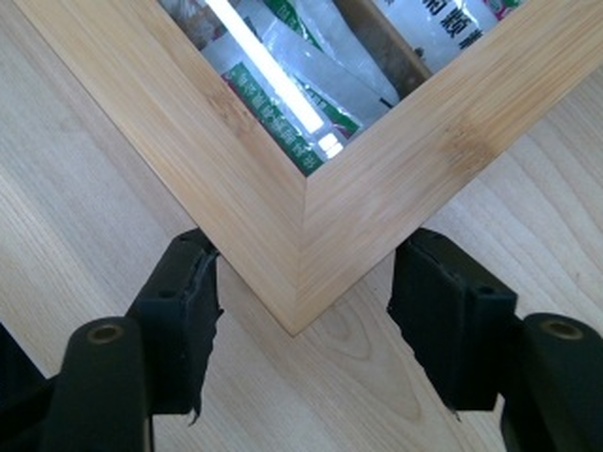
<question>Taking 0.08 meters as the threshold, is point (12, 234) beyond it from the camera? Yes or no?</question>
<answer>Yes.</answer>
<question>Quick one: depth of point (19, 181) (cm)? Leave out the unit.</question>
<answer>17.6</answer>
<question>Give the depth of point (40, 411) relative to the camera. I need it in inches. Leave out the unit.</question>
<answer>2.3</answer>
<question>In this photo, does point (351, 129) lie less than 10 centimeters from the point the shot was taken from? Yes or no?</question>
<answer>No.</answer>
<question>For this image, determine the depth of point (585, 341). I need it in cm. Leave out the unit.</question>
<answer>6.6</answer>
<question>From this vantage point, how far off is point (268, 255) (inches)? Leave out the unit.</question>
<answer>3.3</answer>
